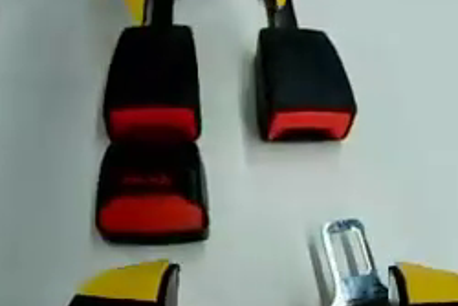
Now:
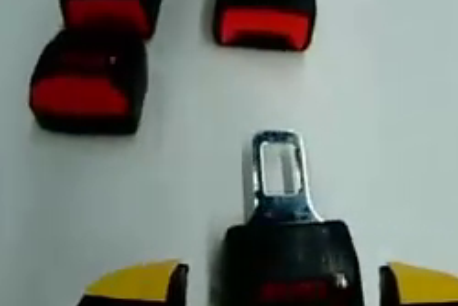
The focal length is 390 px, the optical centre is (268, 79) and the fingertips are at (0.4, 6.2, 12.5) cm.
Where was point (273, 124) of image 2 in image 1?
[336, 213]
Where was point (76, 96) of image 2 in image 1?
[148, 214]
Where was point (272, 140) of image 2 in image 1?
[338, 228]
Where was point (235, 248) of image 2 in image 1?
out of view
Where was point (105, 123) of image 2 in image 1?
[181, 235]
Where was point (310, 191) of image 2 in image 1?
[378, 267]
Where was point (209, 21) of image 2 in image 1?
[252, 118]
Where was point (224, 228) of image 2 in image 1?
out of view
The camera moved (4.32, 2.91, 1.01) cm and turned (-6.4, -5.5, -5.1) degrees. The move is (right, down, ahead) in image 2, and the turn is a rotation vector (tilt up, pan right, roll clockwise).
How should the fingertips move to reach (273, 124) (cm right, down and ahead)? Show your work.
Match in image 1: (336, 213)
Lens distortion: small
Corrected for the turn = (336, 213) rotated by (6.4, 5.5, 5.1) degrees = (362, 175)
Shift in x = 362 - 273 = 89 px
Pixels from centre = 362 - 268 = 94 px
Depth = (focal length × move right - pixels from centre × move ahead) / shift = (390 × 4.32 - 94 × 1.01) / 89 = (1684.8 - 94.94) / 89 = 1589.86 / 89 = 17.9 cm
Right of the camera = (x - centre x) × depth / focal length = (273 - 268) × 17.9 / 390 = 0.2 cm
Down from the camera = (y - centre y) × depth / focal length = (124 - 79) × 17.9 / 390 = 2.1 cm
Offset = (right, down, depth) - fingertips = (0.2, 2.1, 17.9) - (0.4, 6.2, 12.5) = (-0.2, -4.1, 5.4) cm
Between the fingers? no
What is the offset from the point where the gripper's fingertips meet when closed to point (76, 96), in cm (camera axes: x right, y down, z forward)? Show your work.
Match in image 1: (148, 214)
Lens distortion: too large to triangulate
Depth ≈ 15.4 cm
Right of the camera ≈ -8.3 cm
Down from the camera ≈ 0.7 cm
Offset = (right, down, depth) - fingertips = (-8.3, 0.7, 15.4) - (0.4, 6.2, 12.5) = (-8.7, -5.5, 2.9) cm
Between the fingers? no
